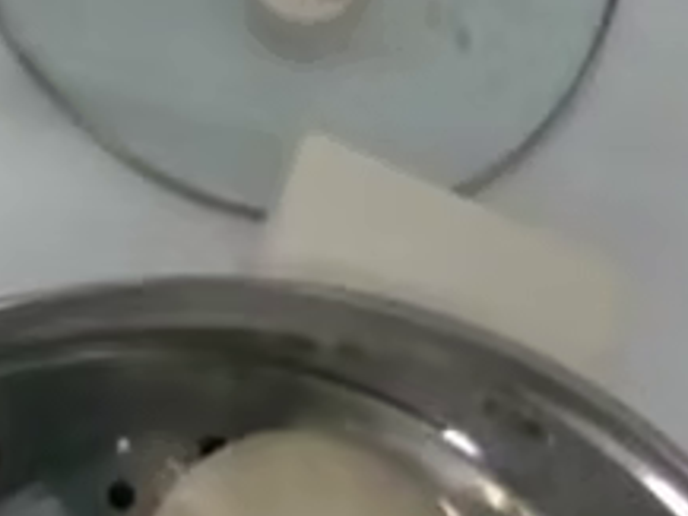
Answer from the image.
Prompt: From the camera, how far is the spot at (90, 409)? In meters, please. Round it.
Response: approx. 0.24 meters

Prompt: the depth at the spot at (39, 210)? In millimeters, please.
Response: approx. 389 millimeters

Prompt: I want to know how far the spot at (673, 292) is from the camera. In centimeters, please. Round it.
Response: approx. 46 centimeters

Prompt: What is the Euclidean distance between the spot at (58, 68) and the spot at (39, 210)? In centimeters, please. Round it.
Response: approx. 6 centimeters

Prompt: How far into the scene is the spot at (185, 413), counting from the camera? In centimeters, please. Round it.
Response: approx. 24 centimeters

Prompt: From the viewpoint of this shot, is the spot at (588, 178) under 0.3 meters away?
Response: no

